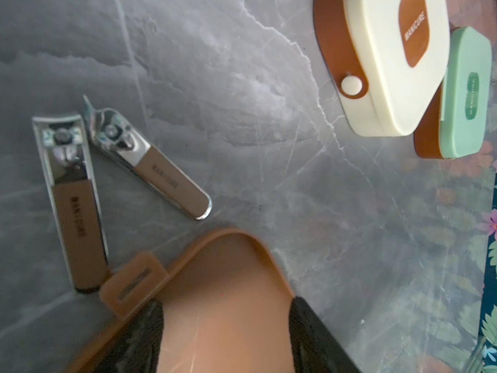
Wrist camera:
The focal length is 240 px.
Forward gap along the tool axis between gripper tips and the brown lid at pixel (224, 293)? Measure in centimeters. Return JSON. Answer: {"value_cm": 1.3}
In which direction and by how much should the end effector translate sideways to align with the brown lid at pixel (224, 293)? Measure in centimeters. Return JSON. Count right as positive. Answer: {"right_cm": -0.3}
